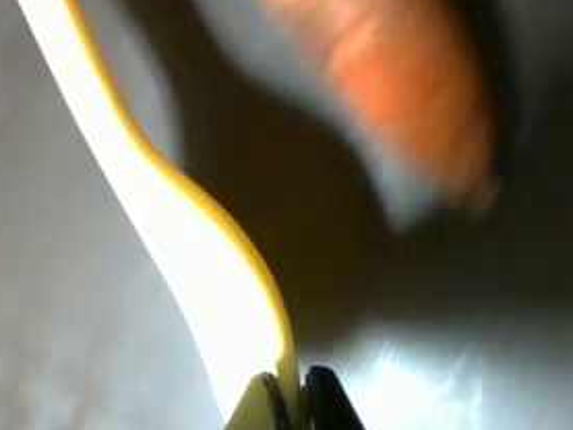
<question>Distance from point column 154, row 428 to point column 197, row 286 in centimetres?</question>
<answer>Measured in 3D, the distance from point column 197, row 286 to point column 154, row 428 is 3.9 centimeters.</answer>
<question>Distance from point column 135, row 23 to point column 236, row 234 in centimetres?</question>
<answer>Measured in 3D, the distance from point column 236, row 234 to point column 135, row 23 is 3.8 centimeters.</answer>
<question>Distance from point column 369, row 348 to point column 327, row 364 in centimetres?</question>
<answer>Measured in 3D, the distance from point column 327, row 364 to point column 369, row 348 is 0.8 centimeters.</answer>
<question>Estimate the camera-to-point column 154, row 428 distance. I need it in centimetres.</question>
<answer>Measured from the camera, point column 154, row 428 is 13.6 centimeters away.</answer>
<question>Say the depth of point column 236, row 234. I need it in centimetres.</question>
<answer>Point column 236, row 234 is at a depth of 11.0 centimeters.</answer>
